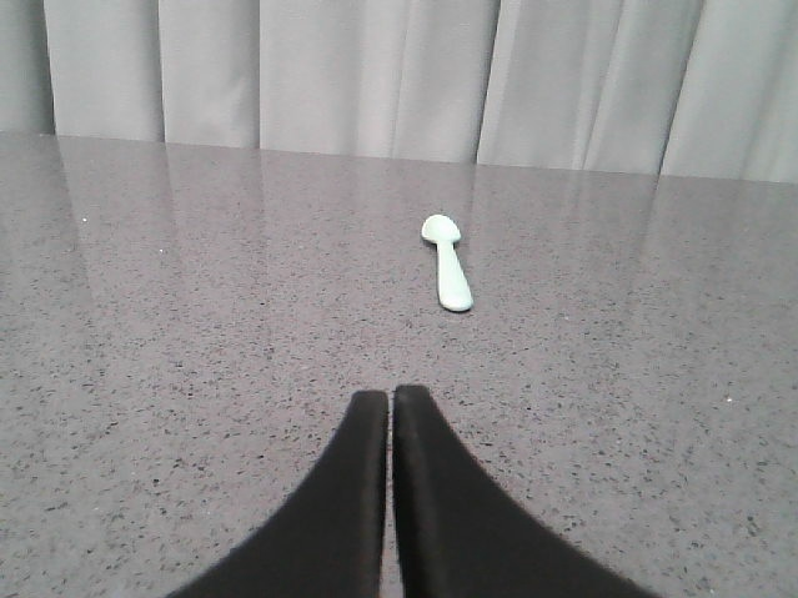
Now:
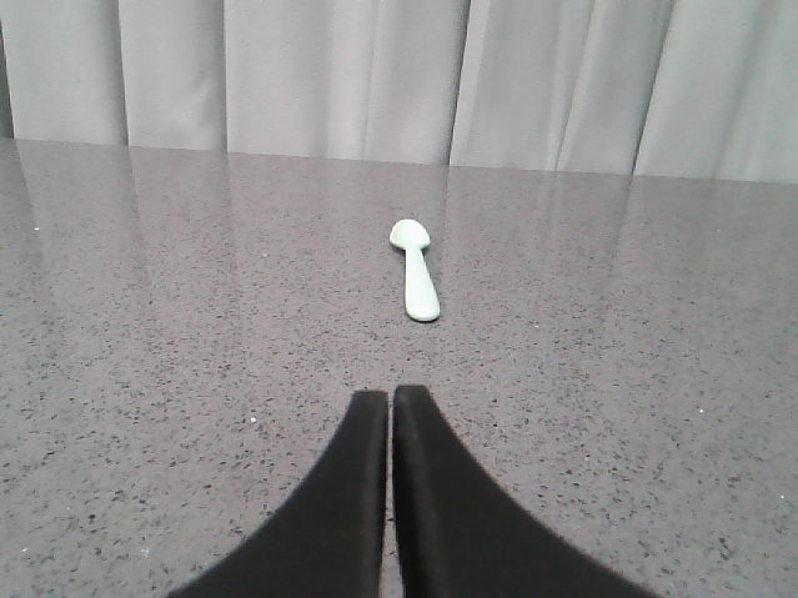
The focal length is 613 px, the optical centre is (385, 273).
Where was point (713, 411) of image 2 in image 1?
[741, 400]
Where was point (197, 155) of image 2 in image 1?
[232, 152]
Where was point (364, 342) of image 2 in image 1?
[400, 330]
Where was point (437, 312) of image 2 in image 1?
[470, 303]
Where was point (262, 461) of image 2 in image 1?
[310, 435]
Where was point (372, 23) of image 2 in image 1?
[404, 24]
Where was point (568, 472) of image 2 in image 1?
[601, 453]
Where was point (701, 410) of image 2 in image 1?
[729, 399]
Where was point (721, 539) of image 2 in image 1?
[749, 518]
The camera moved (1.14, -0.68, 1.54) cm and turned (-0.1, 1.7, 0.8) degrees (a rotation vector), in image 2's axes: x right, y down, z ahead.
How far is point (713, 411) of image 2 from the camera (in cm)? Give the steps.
Same point in image 1: (741, 400)
Lens distortion: small
Without the rotation = (741, 400) rotated by (0.1, -1.7, -0.8) degrees = (719, 392)
Parallax in y = 392 - 411 = -19 px
Pixels from centre = 392 - 273 = 119 px
Depth = (focal length * move down - pixels from centre * move ahead) / parallax = (613 * (-0.68) - 119 * 1.54) / (-19) = (-416.84 - 183.26) / (-19) = -600.1 / (-19) = 31.6 cm
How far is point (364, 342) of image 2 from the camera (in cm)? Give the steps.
Same point in image 1: (400, 330)
Lens distortion: small
Without the rotation = (400, 330) rotated by (0.1, -1.7, -0.8) degrees = (383, 329)
Parallax in x = 383 - 364 = 19 px
Pixels from centre = 383 - 385 = -2 px
Depth = (focal length * move right - pixels from centre * move ahead) / parallax = (613 * 1.14 - (-2) * 1.54) / 19 = (698.82 - (-3.08)) / 19 = 701.9 / 19 = 36.9 cm
